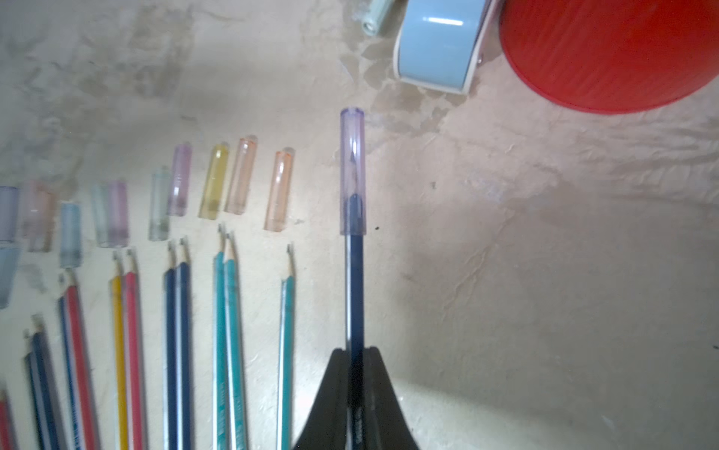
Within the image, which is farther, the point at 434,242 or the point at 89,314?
the point at 89,314

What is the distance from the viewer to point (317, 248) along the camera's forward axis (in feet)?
0.51

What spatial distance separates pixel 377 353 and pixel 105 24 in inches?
14.06

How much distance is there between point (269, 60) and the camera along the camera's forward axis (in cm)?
18.4

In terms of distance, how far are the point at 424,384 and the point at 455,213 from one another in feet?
0.28

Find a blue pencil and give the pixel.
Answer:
(355,292)

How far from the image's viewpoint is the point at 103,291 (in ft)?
0.62

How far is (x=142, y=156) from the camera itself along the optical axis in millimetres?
199

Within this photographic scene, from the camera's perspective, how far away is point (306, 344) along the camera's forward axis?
14.7cm

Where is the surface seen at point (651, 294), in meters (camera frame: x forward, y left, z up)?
(0.115, -0.135, -0.030)

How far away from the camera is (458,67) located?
0.12 metres

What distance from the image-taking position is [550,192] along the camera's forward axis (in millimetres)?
130

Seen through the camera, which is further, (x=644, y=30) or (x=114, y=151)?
(x=114, y=151)

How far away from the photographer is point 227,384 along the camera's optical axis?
15.2cm

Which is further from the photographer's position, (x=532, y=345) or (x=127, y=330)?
(x=127, y=330)

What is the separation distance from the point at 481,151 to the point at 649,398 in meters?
0.13

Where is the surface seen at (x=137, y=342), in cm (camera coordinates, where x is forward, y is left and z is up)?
(17.2, 14.8, -7.6)

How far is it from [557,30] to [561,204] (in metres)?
0.07
